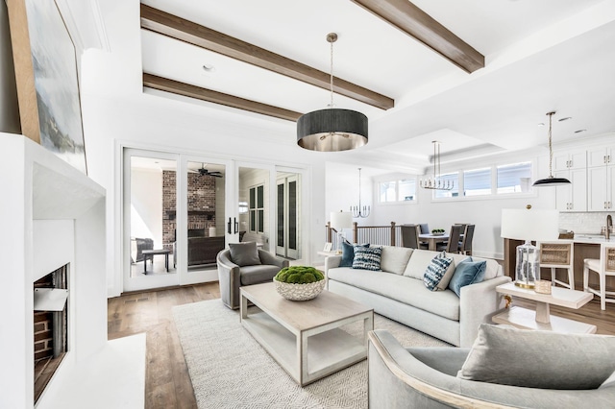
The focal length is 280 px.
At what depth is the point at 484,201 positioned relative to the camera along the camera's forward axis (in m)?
7.27

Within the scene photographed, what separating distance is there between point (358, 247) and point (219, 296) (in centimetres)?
209

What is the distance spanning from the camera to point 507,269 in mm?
4785

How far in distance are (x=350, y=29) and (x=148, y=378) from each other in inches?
129

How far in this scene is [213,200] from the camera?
15.8 feet

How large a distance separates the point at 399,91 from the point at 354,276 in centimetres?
253

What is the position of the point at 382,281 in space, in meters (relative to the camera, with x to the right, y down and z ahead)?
(0.85, 0.87, 3.17)

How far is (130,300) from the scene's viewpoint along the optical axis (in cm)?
380

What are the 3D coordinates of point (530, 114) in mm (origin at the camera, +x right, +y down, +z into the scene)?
(3272, -1316, 4117)

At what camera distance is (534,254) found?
2.43 metres

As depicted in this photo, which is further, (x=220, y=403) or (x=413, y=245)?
(x=413, y=245)

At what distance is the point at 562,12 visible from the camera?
2.27m

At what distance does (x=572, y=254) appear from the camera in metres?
3.85

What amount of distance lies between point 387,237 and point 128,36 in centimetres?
704

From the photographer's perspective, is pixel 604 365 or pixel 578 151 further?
pixel 578 151

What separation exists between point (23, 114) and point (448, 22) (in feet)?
9.63

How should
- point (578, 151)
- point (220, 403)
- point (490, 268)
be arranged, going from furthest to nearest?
point (578, 151)
point (490, 268)
point (220, 403)

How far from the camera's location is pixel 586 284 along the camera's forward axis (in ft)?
12.7

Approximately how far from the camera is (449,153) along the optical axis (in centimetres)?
753

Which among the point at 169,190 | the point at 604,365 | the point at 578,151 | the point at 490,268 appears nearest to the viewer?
the point at 604,365

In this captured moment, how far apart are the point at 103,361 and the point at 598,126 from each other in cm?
723

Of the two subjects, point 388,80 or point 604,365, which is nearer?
point 604,365

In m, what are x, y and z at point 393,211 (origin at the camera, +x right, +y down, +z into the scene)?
(2.96, 0.25, 9.66)
